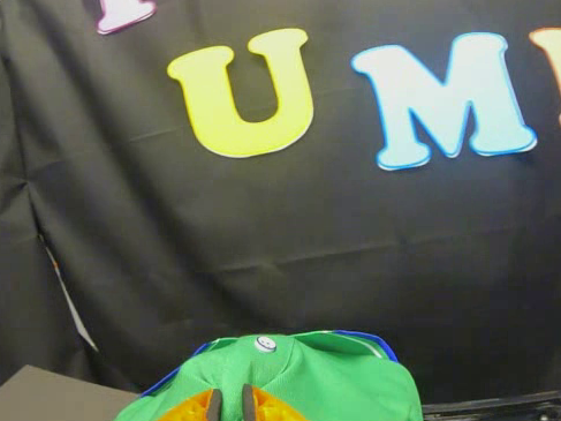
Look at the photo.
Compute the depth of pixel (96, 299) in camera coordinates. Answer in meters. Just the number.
0.931
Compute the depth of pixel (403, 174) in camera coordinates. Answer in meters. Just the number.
0.791
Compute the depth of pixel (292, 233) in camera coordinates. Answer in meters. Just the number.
0.874
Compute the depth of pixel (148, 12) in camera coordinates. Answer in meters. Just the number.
0.785
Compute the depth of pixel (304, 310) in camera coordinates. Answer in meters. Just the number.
0.907
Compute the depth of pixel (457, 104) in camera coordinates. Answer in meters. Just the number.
0.727
